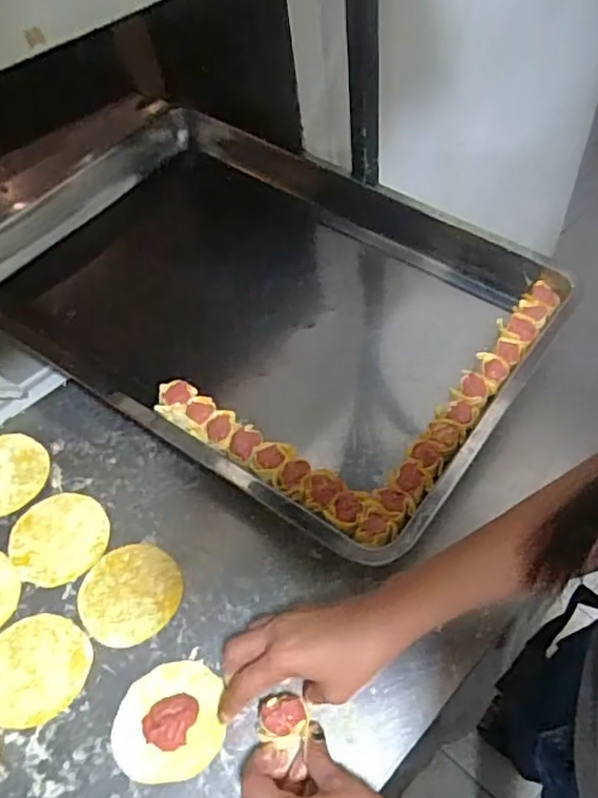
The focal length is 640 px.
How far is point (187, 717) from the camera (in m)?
0.46
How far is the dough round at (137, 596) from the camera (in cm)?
53.7
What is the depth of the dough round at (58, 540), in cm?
56.0
